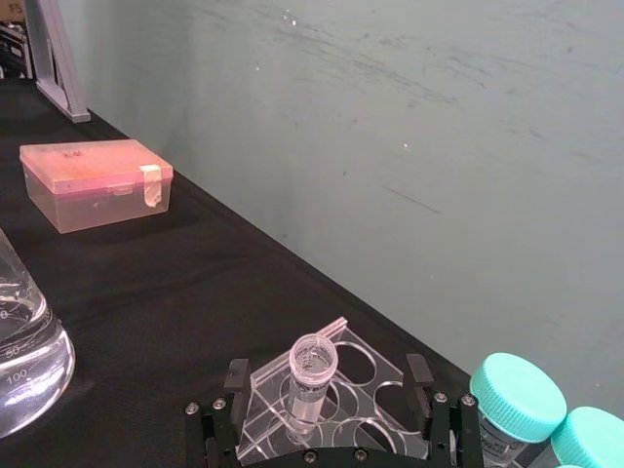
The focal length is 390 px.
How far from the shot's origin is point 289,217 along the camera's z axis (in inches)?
35.53

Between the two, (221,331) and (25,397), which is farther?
(221,331)

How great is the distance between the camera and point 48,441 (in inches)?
8.02

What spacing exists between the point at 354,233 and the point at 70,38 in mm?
1205

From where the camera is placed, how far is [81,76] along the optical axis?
131.3 cm

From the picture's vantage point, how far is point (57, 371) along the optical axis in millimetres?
215

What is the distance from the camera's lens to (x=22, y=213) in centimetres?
36.2

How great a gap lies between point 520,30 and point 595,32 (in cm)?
8.7

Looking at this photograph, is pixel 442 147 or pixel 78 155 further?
pixel 442 147

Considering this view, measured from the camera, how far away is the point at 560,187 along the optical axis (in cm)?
54.5

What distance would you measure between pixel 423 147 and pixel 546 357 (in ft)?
1.331

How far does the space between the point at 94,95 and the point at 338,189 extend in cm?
102.1

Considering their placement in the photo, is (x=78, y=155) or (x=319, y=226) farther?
(x=319, y=226)

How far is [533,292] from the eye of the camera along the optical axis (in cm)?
61.3

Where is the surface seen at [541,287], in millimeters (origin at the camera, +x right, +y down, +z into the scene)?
(365, 83, 603)

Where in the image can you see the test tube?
(314, 374)

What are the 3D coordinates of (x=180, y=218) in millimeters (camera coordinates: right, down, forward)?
(-143, -18, 423)

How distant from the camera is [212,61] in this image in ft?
2.948
